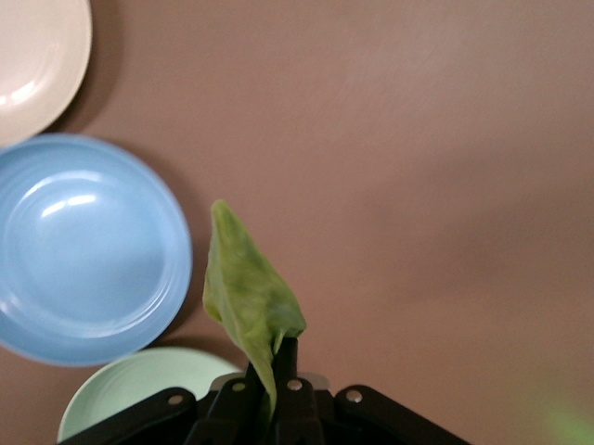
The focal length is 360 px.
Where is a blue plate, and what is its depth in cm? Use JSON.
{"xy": [83, 250], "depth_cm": 31.4}
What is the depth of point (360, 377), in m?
0.360
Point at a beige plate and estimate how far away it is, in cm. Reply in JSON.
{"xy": [37, 56], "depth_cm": 28.4}
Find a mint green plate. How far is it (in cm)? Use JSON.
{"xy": [130, 389], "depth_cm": 33.7}
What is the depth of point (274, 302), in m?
0.138
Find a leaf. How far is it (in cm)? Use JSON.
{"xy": [246, 287], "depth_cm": 13.2}
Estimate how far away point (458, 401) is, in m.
0.374
